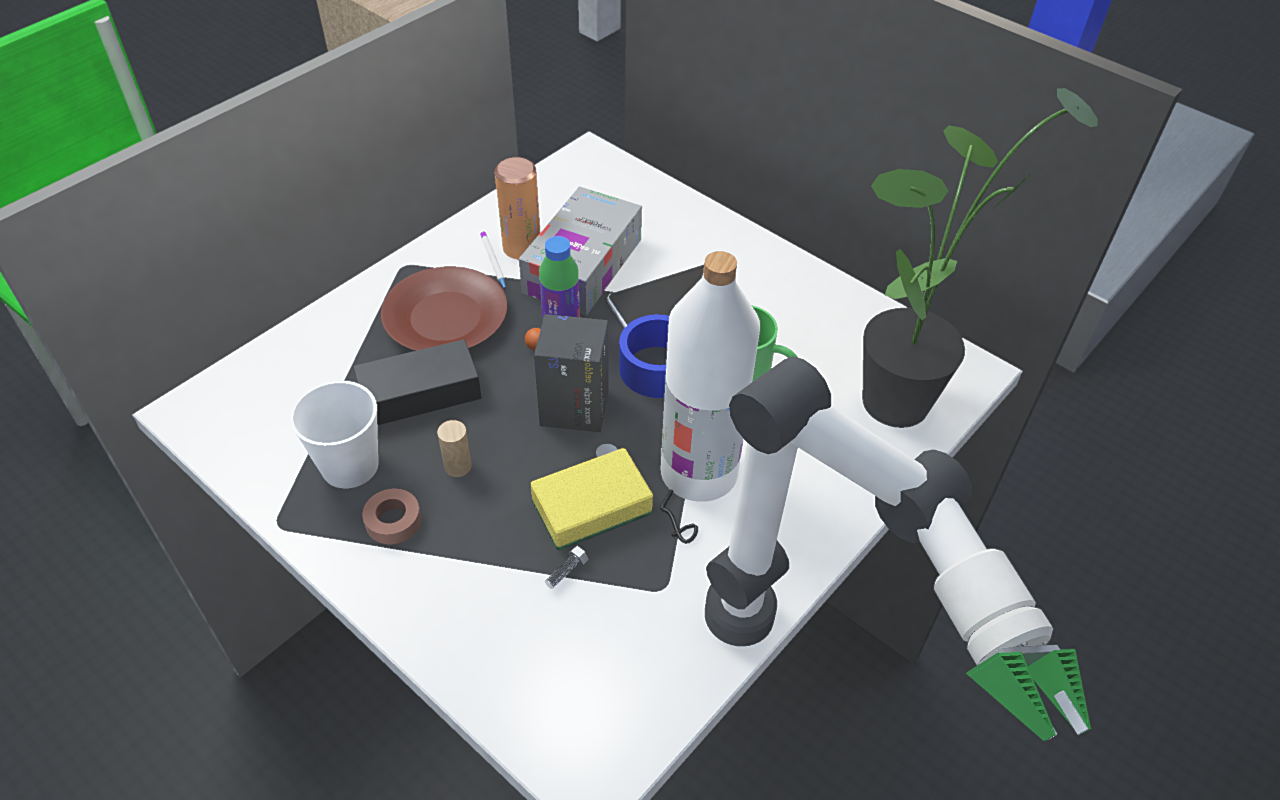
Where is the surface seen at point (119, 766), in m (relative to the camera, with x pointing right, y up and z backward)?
(-0.922, -0.649, -1.861)

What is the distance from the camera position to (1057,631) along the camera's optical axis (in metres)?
2.07

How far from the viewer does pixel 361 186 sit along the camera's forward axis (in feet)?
5.13

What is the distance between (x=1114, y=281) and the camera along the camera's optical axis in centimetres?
240.1

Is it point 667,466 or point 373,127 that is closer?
point 667,466

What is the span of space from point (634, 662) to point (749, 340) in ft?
1.10

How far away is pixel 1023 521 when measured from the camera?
224.6 cm

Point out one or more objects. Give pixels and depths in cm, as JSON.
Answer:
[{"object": "box", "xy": [592, 240], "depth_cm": 135.2}, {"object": "bottle", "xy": [707, 382], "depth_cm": 101.1}]

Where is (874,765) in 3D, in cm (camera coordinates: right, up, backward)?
(42.2, -65.7, -188.9)

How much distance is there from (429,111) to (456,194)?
0.573 feet

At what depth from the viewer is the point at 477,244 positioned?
56.49 inches

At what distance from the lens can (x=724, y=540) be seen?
3.695ft

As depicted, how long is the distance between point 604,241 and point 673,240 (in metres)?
0.14

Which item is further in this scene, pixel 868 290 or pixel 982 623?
pixel 868 290

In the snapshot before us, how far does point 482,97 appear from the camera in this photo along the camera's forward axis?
1.66 m

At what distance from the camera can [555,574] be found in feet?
3.53

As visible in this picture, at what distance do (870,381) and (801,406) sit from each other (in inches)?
17.04

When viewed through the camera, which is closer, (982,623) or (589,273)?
(982,623)
